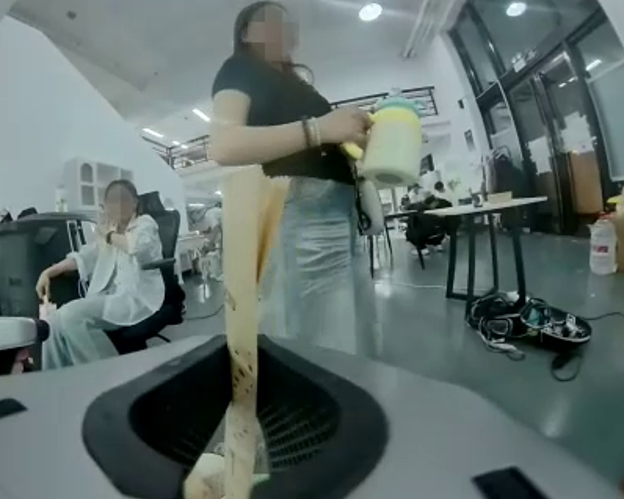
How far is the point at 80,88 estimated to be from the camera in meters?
1.707

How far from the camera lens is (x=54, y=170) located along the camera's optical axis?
1.457 m

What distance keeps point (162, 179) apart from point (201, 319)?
9.831 feet

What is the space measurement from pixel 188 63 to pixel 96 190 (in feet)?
15.698

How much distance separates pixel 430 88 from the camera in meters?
5.191

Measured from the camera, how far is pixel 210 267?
3664mm

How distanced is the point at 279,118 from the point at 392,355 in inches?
55.38

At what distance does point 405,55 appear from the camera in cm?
506.8

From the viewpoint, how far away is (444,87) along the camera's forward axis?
475.8cm

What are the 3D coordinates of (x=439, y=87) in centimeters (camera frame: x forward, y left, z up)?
(494.3, -333.8, 373.0)

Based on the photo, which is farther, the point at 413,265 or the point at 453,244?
the point at 413,265

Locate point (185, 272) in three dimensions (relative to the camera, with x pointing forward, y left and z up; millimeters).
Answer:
(3987, 2306, -477)

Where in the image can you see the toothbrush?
(248, 294)

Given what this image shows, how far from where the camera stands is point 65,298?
0.831m

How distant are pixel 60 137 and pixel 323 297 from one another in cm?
323.4

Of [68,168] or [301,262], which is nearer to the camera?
[301,262]

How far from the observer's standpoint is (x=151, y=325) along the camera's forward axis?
37.27 inches

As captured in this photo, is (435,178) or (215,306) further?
(435,178)
